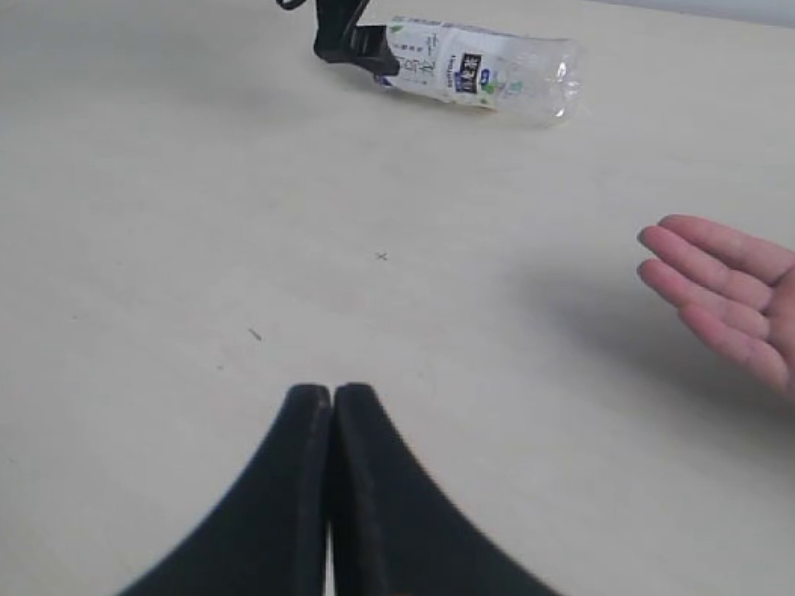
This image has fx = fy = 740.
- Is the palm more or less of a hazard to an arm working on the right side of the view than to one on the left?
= more
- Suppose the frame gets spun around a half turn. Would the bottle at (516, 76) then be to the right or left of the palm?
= right
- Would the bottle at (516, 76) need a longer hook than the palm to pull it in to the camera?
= yes
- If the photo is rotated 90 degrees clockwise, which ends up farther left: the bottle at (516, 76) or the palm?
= the palm
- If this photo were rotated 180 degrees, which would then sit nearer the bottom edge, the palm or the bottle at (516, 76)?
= the bottle
